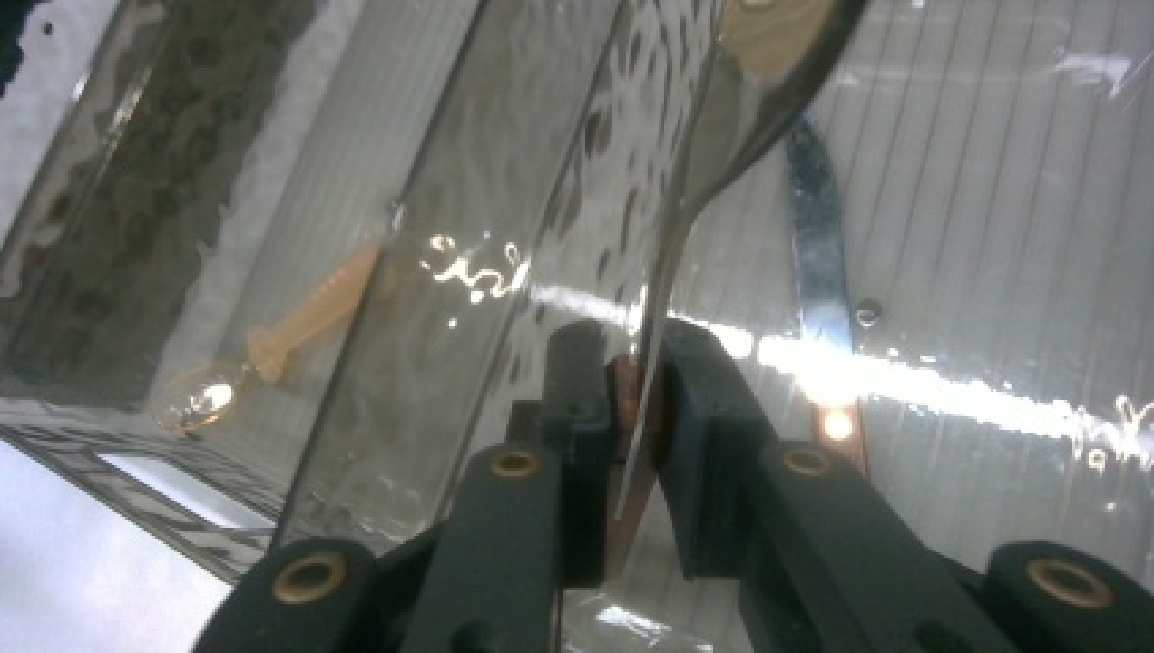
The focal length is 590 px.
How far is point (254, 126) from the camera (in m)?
0.28
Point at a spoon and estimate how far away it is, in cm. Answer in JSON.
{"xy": [197, 398], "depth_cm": 27.6}
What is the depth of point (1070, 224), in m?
0.17
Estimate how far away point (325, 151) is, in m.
0.29
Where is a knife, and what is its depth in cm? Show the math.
Pixel: (815, 202)
Edges: (798, 300), (844, 295)
Size in pixels = √((844 - 798)² + (300 - 295)²) = 46 px
Actual size ≈ 1.4 cm
Depth = focal length · actual size / size in pixels = 590 · 1.4 / 46 = 18.0 cm
